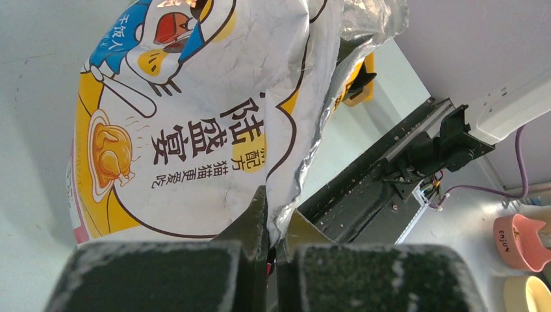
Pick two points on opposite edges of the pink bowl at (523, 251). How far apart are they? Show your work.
True span ~ 12.5 cm
Edge pixels: (516, 213), (527, 270)
Span in the image = sqrt((527 - 516)**2 + (270 - 213)**2) = 58 px
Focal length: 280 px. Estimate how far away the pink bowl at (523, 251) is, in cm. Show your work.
Depth = focal length * true span / span in the image = 280 * 12.5 / 58 = 60.3 cm
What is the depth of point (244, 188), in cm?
14.6
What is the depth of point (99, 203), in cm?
19.5
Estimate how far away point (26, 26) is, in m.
0.304
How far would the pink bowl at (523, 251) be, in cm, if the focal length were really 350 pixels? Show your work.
Depth = focal length * true span / span in the image = 350 * 12.5 / 58 = 75.4 cm
